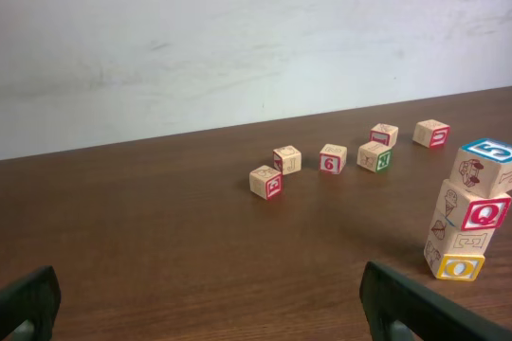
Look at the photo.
After going 23 cm forward, am I still short of the top block?
Answer:
No
In which lateral direction, left or right, does the top block sit relative to the gripper? Tell me briefly.
Answer:
My answer: right.
